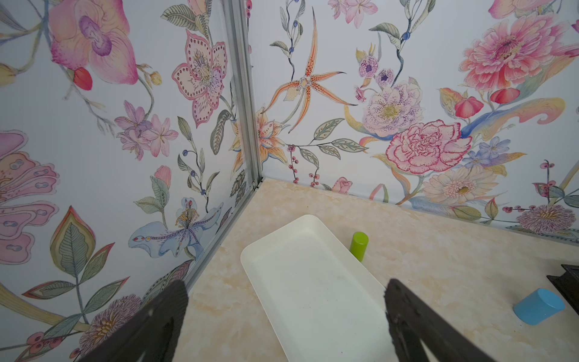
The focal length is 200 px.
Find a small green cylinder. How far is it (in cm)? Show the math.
Location: (360, 239)
Edges: (355, 256), (362, 232)
Apparent span = sqrt((362 - 355)^2 + (256 - 232)^2) = 25 px
Physical span ≈ 4.8 cm
Depth = focal length * physical span / apparent span = 200 * 4.8 / 25 = 38.4 cm
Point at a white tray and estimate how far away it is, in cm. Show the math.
Location: (320, 296)
Edges: (272, 326), (373, 277)
Apparent span = sqrt((373 - 272)^2 + (326 - 277)^2) = 112 px
Physical span ≈ 19.1 cm
Depth = focal length * physical span / apparent span = 200 * 19.1 / 112 = 34.1 cm
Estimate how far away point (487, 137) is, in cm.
41.9
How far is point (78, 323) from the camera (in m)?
0.270
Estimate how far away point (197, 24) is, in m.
0.366
